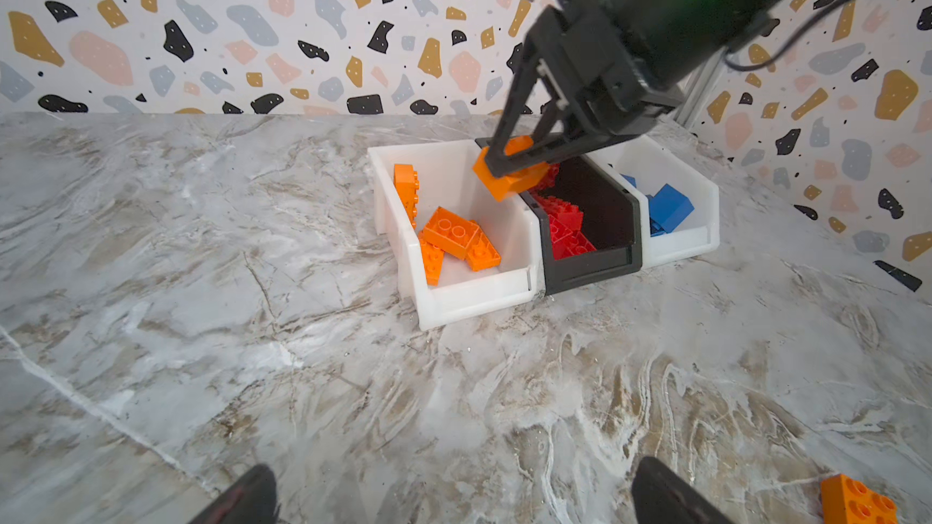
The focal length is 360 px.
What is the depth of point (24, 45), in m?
0.44
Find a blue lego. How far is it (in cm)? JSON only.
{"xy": [670, 204], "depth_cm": 41.5}
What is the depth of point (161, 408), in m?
0.25
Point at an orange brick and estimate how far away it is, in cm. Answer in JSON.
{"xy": [447, 231], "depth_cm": 36.5}
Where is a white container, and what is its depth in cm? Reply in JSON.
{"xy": [468, 294], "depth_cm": 30.4}
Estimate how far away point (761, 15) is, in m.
0.16
